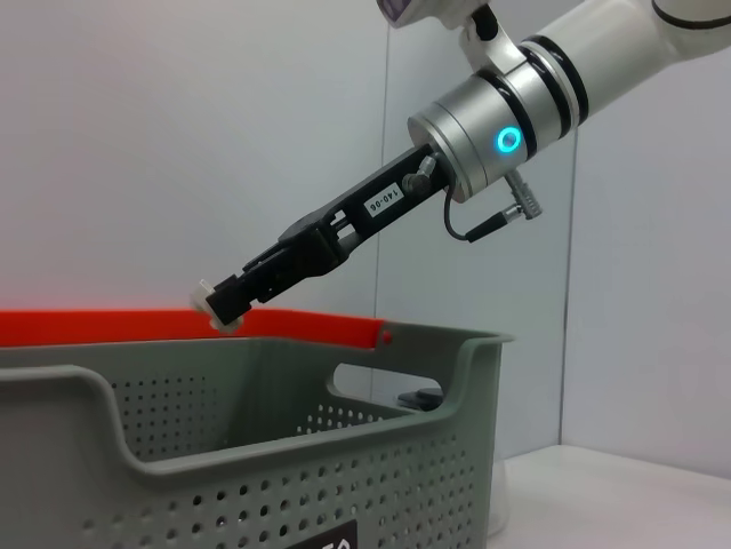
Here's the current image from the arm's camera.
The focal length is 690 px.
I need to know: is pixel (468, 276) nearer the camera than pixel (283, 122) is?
No.
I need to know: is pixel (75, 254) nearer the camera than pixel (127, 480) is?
No.
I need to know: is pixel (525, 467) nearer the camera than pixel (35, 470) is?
No.
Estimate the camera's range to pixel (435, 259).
It's about 76.1 cm away.
